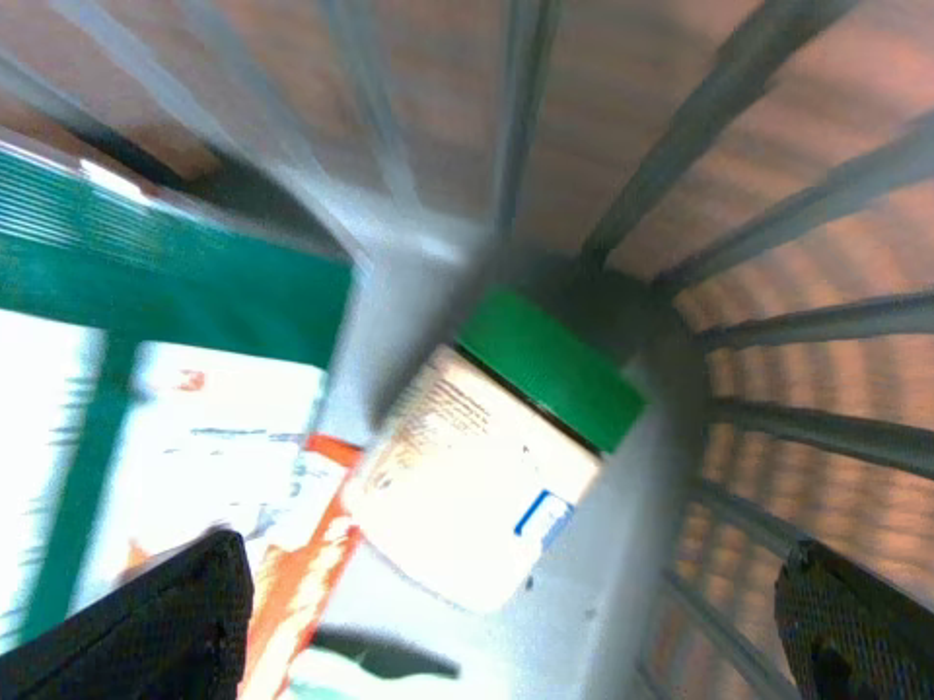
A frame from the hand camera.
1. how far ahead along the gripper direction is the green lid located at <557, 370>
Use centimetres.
~10.0cm.
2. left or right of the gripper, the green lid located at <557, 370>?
Right.
